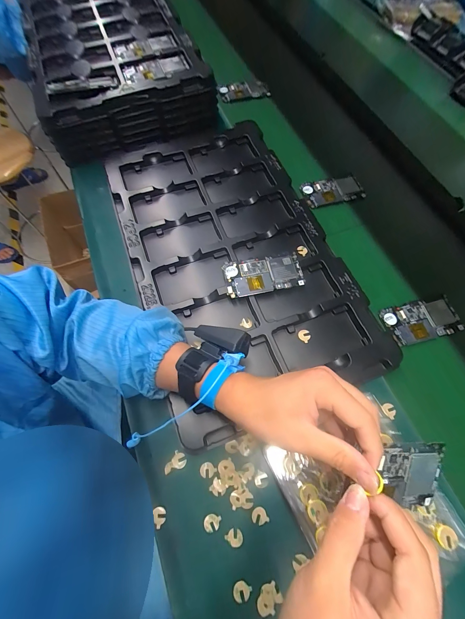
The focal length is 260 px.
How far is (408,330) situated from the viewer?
41.1 centimetres

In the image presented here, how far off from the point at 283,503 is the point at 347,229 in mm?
509

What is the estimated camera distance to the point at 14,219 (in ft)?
4.176

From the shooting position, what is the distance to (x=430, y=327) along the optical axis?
0.408 meters

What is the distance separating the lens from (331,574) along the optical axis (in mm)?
170

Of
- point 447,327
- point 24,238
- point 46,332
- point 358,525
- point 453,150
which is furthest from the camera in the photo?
point 24,238

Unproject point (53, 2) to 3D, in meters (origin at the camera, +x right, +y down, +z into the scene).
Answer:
(-0.463, -0.796, 0.677)

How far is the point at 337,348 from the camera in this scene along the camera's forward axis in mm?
382

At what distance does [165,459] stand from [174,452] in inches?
0.56

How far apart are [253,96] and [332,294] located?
59.3cm

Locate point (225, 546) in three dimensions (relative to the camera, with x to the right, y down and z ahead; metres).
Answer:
(-0.007, 0.276, 0.300)

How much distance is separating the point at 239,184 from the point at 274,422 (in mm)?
456

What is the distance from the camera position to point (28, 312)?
0.917 ft

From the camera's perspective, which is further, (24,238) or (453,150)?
(24,238)

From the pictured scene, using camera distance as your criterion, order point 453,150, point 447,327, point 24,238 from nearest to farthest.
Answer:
point 447,327
point 453,150
point 24,238

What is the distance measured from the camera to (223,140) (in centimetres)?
54.5

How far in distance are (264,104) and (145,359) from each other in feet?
2.473

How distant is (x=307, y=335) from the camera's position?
393mm

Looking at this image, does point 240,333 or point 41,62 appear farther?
point 41,62

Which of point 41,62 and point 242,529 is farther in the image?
point 41,62

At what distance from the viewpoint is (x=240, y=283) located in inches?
16.13

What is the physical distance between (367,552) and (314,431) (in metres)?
0.102

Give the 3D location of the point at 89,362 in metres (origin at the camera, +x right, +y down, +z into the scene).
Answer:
(-0.169, 0.063, 0.308)
